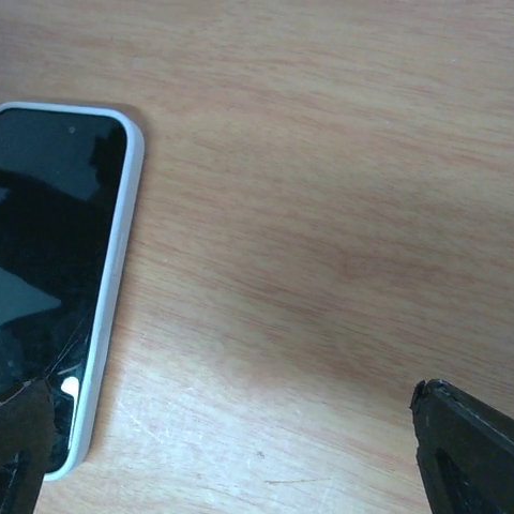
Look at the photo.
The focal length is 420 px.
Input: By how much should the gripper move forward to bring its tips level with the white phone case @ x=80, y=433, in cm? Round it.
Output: 5 cm or so.
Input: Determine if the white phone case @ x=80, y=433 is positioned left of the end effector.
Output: Yes
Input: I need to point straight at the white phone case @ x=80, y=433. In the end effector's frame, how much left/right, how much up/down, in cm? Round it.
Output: It's 6 cm to the left and 6 cm down in the gripper's frame.
